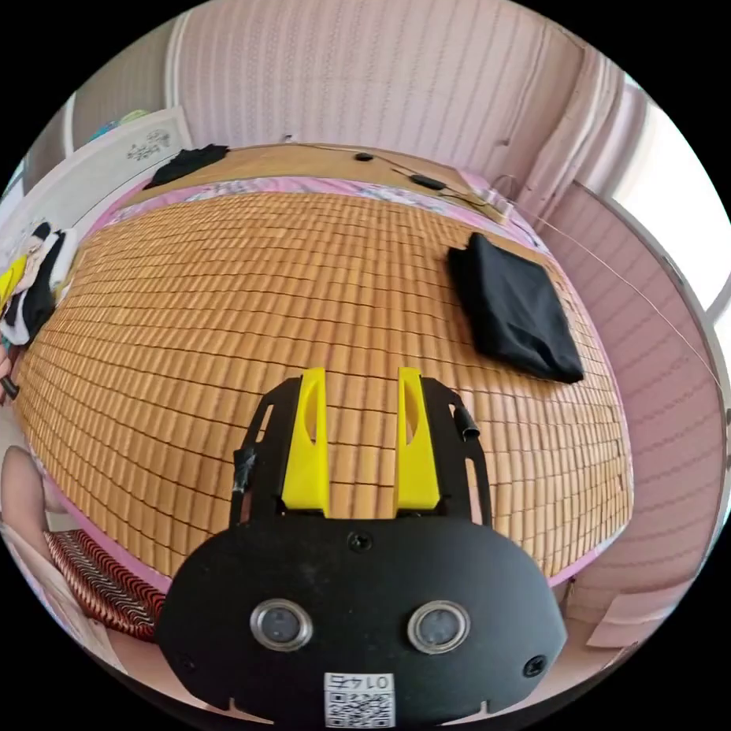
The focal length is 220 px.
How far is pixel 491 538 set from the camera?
42 millimetres

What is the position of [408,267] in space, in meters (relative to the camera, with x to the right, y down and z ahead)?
(0.088, -0.201, 0.425)

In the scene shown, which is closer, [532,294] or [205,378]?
[205,378]

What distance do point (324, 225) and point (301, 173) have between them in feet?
1.691

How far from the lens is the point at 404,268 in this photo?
42.2 cm

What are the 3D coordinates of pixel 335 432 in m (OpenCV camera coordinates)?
(-0.035, 0.077, 0.250)

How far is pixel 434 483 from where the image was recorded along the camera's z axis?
0.063 meters

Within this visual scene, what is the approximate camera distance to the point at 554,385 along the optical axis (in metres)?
0.336

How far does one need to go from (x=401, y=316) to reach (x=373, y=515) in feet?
0.940

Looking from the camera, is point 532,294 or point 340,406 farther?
point 532,294

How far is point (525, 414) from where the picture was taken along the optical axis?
29.8 centimetres

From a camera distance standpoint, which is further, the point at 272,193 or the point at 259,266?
the point at 272,193

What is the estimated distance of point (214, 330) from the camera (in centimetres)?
28.6

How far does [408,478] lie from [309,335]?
10.76 inches

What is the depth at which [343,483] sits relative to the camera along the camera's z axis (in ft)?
0.722

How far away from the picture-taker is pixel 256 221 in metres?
0.450

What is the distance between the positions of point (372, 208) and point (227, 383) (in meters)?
0.601

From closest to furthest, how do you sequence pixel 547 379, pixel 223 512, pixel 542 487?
pixel 223 512
pixel 542 487
pixel 547 379

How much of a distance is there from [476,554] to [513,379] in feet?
1.206

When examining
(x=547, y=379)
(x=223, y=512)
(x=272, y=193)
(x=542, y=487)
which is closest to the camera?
(x=223, y=512)

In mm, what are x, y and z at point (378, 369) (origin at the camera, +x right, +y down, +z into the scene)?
(17, 5, 299)

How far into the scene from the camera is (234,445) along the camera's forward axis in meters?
0.218

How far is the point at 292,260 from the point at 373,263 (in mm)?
159
